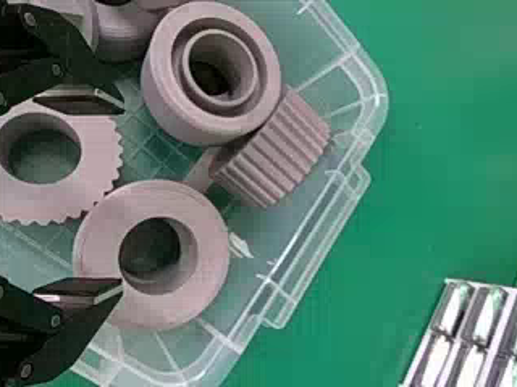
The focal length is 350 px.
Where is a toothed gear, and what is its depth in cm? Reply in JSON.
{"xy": [259, 170], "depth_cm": 27.1}
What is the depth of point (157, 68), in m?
0.229
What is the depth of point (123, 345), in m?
0.195
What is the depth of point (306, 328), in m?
0.392
